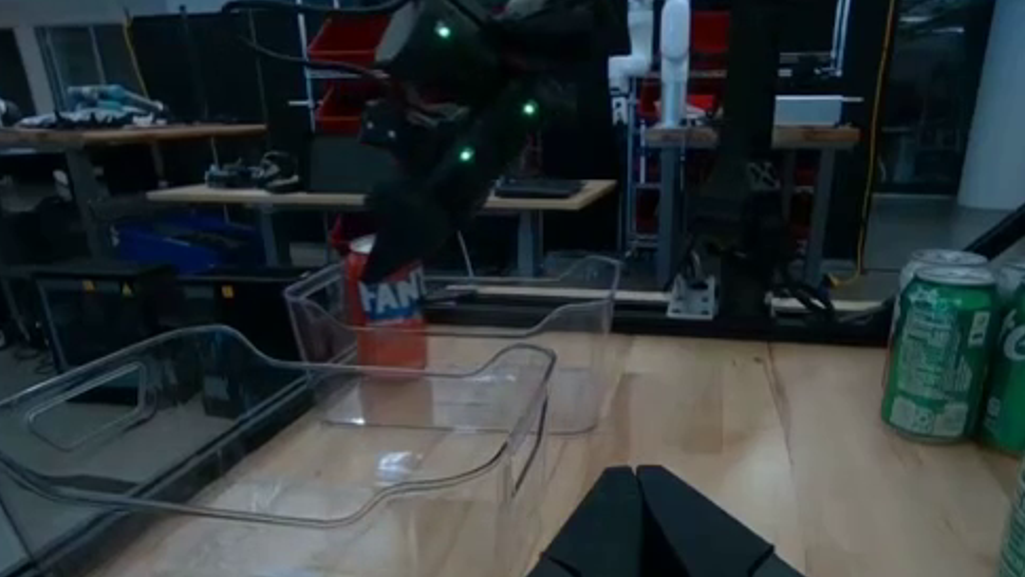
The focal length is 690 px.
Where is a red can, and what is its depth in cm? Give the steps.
Position in the image: (383, 303)
Opposite edges: (347, 303), (421, 303)
Apparent span = 421 - 347 = 74 px
True span: about 6.4 cm
Depth = focal length * true span / apparent span = 690 * 6.4 / 74 = 59.7 cm
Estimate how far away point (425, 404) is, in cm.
58.1
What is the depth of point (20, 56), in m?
4.179
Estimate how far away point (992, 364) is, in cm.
49.8
